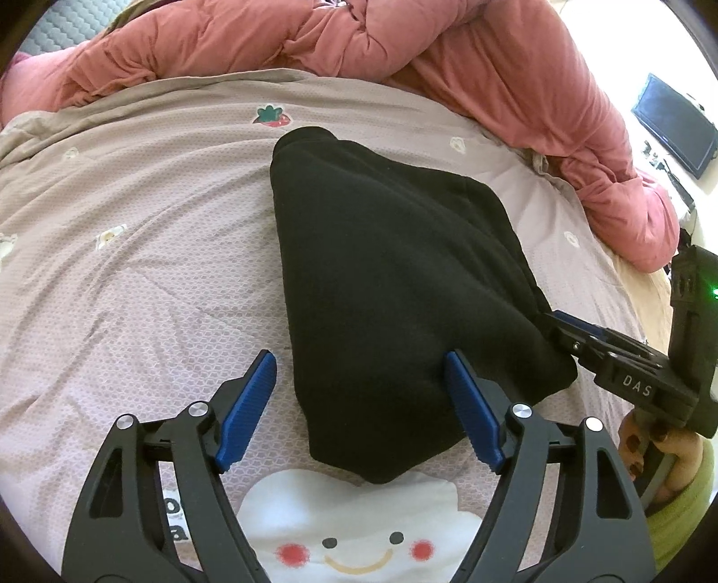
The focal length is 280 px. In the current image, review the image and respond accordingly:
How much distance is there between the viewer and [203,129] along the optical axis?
239 mm

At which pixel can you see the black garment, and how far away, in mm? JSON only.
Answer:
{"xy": [395, 278], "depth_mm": 126}

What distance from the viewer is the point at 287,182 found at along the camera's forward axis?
172mm

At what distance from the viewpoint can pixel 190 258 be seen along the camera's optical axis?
0.568 ft

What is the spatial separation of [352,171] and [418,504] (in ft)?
0.699

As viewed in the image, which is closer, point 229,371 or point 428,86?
point 229,371

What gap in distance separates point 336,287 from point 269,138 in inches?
9.08

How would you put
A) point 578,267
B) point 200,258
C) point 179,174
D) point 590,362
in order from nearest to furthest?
1. point 590,362
2. point 200,258
3. point 179,174
4. point 578,267

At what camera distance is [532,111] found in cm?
35.9

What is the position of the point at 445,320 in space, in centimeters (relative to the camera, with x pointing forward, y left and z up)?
(11.9, -3.9, -1.5)

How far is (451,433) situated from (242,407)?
3.34 inches

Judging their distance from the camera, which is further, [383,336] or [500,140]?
[500,140]

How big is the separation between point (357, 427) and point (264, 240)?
0.149 metres

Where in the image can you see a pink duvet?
(313,40)

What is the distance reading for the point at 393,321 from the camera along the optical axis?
0.374 ft

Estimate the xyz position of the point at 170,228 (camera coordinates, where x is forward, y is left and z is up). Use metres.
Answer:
(0.180, 0.149, 0.046)

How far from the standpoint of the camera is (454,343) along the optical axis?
0.117 m

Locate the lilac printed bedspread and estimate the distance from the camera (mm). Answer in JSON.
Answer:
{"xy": [134, 278], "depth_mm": 151}

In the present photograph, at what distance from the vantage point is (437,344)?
0.114 metres

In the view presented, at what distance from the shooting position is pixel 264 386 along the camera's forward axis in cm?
9.8
